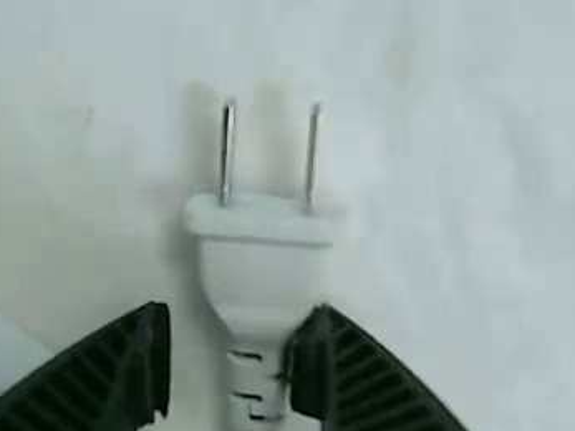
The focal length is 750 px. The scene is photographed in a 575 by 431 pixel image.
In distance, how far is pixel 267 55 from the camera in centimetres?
12.4

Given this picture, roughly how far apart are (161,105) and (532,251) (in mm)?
67

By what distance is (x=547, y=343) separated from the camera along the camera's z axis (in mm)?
137

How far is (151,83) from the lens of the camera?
0.409 ft

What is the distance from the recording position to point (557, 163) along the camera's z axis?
130mm

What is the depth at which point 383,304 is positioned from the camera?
0.442ft

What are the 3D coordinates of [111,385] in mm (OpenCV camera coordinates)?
(-25, 24, 105)

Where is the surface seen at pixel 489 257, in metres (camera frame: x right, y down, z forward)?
(0.034, 0.007, 0.134)

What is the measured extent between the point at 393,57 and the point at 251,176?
0.099ft

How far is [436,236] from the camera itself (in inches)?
5.21

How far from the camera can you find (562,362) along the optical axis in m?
0.138

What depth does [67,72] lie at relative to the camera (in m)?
0.124

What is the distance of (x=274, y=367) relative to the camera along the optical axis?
128 mm

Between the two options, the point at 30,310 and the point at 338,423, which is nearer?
the point at 338,423

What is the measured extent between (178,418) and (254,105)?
59 millimetres

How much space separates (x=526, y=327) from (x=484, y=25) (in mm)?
52

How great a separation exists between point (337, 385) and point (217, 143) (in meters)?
0.045

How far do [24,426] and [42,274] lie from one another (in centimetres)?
4.2

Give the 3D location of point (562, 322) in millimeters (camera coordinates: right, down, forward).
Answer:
(47, 18, 137)
